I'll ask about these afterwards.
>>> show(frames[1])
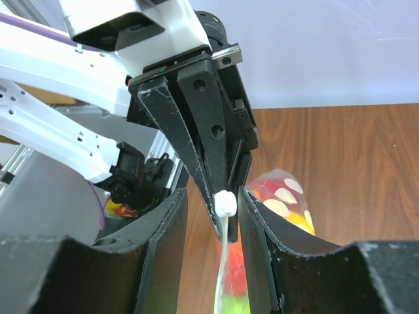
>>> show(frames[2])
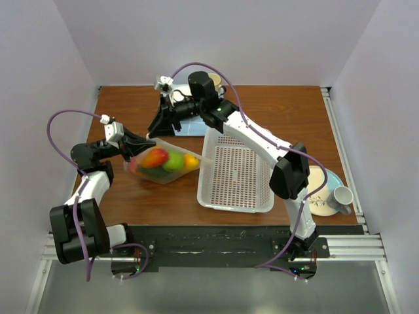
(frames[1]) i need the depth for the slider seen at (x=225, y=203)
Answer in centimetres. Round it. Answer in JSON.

{"result_cm": 17}

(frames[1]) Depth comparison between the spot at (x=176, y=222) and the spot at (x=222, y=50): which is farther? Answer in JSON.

{"result": "spot at (x=222, y=50)"}

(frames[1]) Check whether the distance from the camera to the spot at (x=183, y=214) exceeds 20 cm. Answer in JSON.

{"result": false}

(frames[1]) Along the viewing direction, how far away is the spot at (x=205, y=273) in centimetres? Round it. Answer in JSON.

{"result_cm": 43}

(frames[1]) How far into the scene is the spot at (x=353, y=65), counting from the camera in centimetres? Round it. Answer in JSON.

{"result_cm": 49}

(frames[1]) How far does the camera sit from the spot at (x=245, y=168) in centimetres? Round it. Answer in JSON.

{"result_cm": 22}

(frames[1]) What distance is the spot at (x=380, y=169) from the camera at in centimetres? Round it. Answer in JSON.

{"result_cm": 44}

